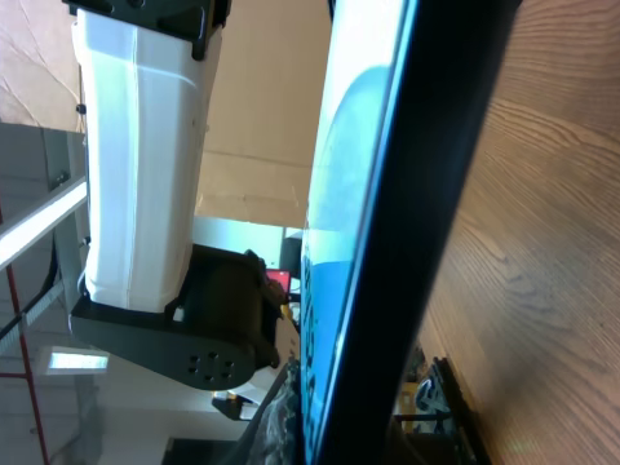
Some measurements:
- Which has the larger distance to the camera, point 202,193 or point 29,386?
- Point 29,386.
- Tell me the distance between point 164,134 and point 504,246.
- About 39.5 centimetres.
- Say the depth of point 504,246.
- About 46.8 centimetres.
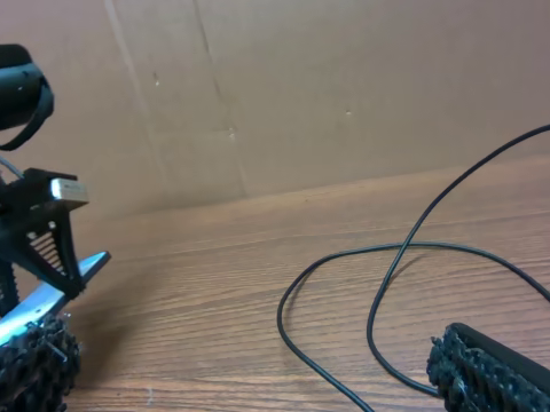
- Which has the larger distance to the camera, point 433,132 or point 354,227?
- Point 433,132.
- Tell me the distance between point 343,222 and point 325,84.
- About 21.6 centimetres.
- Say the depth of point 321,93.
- About 57.2 centimetres.
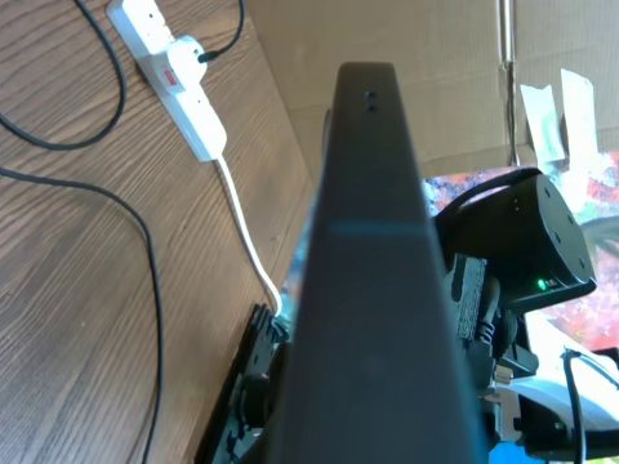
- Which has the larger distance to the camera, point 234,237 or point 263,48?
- Point 263,48.
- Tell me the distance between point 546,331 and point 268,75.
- About 68.5 centimetres.
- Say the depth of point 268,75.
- About 81.8 centimetres.
